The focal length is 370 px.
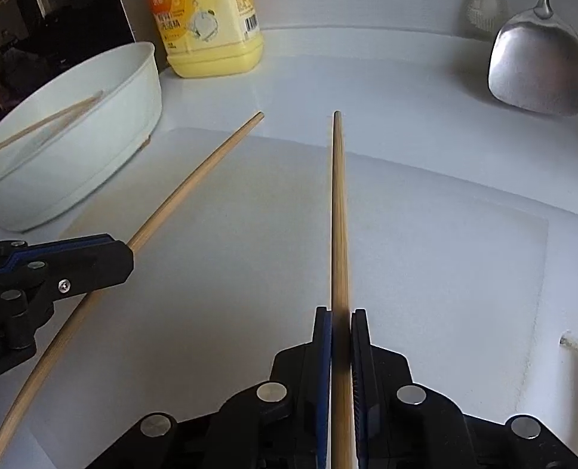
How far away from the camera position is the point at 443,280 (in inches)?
6.79

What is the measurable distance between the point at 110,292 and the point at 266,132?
0.19 meters

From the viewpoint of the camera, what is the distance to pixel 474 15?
291mm

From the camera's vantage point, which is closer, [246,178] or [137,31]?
[246,178]

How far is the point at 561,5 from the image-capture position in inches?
9.31

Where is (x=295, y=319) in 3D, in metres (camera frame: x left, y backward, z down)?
(-0.003, -0.176, 0.041)

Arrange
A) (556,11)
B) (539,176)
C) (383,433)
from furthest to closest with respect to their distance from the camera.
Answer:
(556,11), (539,176), (383,433)

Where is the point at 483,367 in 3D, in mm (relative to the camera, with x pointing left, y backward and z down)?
(-84, -138, 59)

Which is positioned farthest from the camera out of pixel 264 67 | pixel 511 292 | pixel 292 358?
pixel 264 67

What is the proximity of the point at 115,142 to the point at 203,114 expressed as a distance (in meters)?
0.10

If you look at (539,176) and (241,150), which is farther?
(241,150)

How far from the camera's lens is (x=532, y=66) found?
0.24m

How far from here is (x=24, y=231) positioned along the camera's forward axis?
1.035ft

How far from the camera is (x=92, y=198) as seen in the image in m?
0.32

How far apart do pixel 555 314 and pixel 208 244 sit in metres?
0.20

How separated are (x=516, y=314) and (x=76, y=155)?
0.34 meters

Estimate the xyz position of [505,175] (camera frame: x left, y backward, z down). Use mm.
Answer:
(-151, -225, -43)

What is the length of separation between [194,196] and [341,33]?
28.3 cm

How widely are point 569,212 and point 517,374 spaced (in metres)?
0.12

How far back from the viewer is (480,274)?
6.66 inches

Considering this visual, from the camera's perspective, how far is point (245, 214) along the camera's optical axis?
0.23 m

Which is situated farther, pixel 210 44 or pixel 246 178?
pixel 210 44

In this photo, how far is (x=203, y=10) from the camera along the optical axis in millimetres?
370
